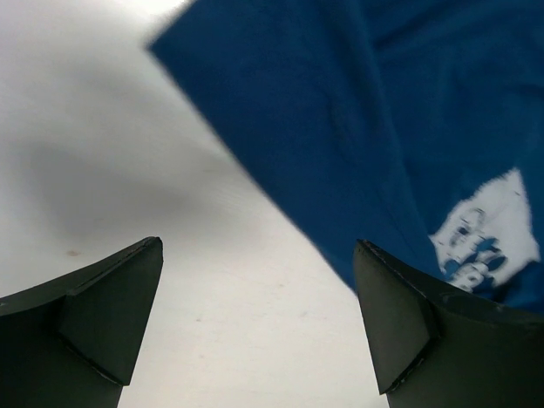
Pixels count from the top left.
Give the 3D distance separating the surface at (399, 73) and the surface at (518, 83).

approx. 10.7 cm

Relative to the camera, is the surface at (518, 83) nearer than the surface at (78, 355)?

no

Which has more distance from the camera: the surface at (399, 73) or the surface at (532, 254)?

the surface at (532, 254)

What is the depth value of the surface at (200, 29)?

approx. 17.4 cm

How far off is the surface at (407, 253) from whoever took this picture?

approx. 30.7 cm

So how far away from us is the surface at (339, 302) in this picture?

approx. 32.4 cm

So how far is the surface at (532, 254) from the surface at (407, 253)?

approx. 19.6 cm

